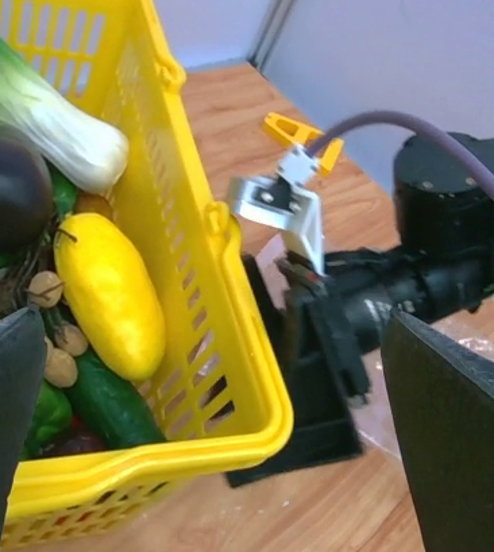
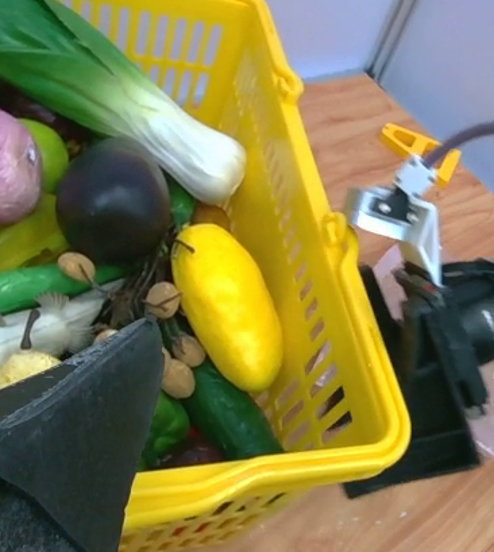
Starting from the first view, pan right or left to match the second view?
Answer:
Left.
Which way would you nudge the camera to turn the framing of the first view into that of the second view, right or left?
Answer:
Left.
